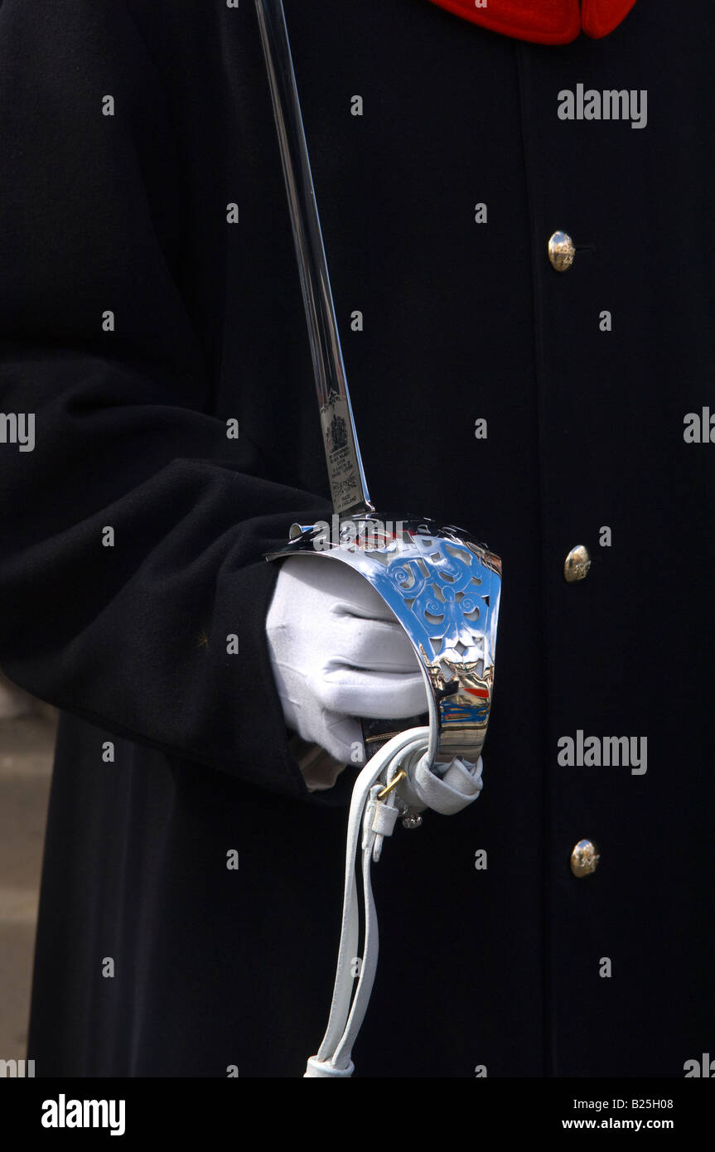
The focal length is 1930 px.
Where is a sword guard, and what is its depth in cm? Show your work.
Position in the image: (427, 614)
Edge pixels: (374, 513), (480, 752)
Size in the image = √((480 − 374)² + (752 − 513)²) = 261 px
Real size ≈ 14.2 cm
Distance = focal length × real size ÷ size in the image = 1930 × 14.2 ÷ 261 = 105.0 cm
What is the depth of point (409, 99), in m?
1.246
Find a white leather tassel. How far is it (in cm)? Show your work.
Position in the image: (372, 838)
Edge pixels: (321, 1076), (424, 730)
Size in the image = √((424 − 321)² + (1076 − 730)²) = 361 px
Real size ≈ 19.4 cm
Distance = focal length × real size ÷ size in the image = 1930 × 19.4 ÷ 361 = 103.7 cm
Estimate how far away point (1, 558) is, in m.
1.183
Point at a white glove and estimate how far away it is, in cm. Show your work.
Position in the image: (337, 656)
Edge pixels: (303, 555), (365, 758)
Size in the image = √((365 − 303)² + (758 − 555)²) = 212 px
Real size ≈ 11.9 cm
Distance = focal length × real size ÷ size in the image = 1930 × 11.9 ÷ 212 = 108.3 cm
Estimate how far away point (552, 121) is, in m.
1.264
